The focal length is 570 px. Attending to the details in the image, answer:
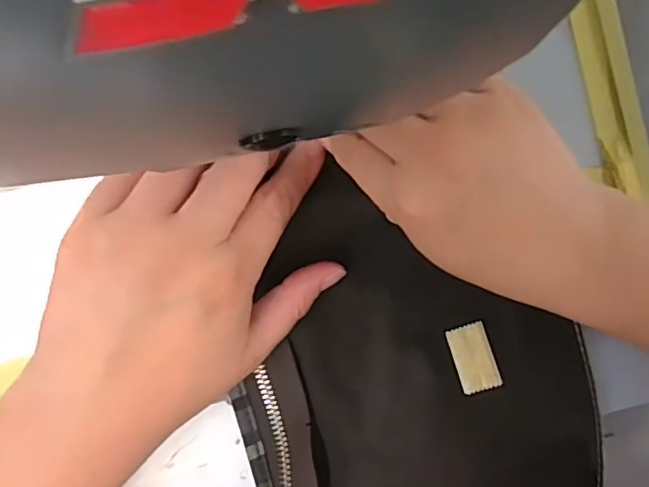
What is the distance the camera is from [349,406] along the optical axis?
258mm

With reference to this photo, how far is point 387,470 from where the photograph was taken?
0.25 meters

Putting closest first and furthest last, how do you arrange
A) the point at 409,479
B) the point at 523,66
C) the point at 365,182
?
1. the point at 365,182
2. the point at 409,479
3. the point at 523,66

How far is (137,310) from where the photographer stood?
0.682ft

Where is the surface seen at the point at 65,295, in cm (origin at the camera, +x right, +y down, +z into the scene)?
(-9.0, 1.9, 21.4)

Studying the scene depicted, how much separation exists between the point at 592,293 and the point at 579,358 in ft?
0.17

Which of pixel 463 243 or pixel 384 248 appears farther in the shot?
pixel 384 248

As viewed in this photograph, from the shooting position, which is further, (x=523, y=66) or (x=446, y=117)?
(x=523, y=66)

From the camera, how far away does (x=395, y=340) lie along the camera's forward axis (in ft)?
0.85

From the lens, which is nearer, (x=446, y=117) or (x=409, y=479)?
(x=446, y=117)

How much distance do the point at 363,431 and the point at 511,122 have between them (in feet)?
0.48

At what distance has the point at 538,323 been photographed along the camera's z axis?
10.21 inches

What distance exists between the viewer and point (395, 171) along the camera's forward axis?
21.7cm

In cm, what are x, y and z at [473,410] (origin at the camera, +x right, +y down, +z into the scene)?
(7.0, 7.7, 25.5)

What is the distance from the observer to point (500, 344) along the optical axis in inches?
10.17

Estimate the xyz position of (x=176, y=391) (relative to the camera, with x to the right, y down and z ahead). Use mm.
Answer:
(-55, 57, 224)

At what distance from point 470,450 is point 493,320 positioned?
60 millimetres

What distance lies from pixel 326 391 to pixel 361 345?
26 millimetres

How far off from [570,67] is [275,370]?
0.20 meters

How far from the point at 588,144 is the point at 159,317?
0.707ft

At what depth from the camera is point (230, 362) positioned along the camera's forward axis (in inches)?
9.05

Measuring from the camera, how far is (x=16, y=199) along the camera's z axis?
28.2 cm

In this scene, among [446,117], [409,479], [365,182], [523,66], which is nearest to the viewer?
[446,117]
